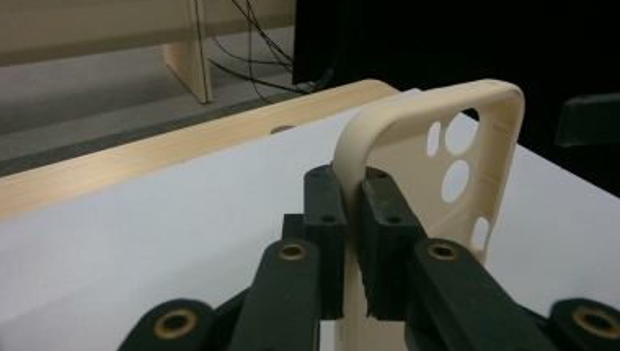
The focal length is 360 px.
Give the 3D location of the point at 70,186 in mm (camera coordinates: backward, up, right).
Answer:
(-391, -13, -262)

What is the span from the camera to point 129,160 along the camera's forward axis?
1.417 feet

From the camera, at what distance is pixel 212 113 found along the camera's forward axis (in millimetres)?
1741

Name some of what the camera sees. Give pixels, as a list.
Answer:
- case (451, 167)

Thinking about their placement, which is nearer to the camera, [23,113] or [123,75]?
[23,113]

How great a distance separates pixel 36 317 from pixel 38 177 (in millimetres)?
205

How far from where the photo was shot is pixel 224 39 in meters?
2.355

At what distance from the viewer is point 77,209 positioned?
339 millimetres

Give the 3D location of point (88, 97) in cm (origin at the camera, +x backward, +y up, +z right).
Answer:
(-178.8, 39.5, -111.3)

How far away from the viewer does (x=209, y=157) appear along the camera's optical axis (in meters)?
0.416

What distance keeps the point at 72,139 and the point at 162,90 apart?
0.522m

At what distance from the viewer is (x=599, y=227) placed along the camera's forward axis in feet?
1.203

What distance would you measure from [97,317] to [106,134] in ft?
4.977

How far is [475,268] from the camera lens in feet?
0.204

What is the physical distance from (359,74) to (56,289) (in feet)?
4.576

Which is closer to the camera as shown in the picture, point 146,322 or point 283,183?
point 146,322

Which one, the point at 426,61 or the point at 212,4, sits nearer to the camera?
the point at 426,61

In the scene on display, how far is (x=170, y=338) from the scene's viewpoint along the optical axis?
5.2 cm
